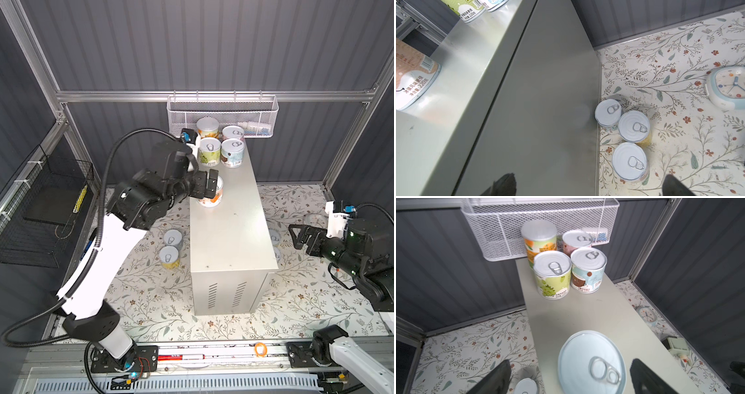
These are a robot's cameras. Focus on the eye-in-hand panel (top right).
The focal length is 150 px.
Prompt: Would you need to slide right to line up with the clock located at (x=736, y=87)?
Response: Yep

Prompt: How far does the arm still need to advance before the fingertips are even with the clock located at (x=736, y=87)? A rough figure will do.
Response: The clock located at (x=736, y=87) is 10 inches ahead.

